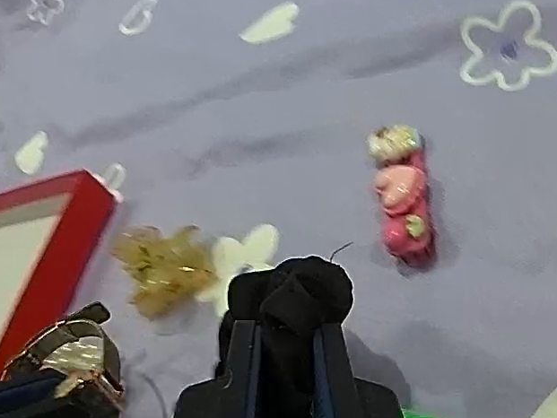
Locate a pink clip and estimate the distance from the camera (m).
(404, 213), 0.187m
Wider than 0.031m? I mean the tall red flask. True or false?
I don't see the tall red flask anywhere in the frame.
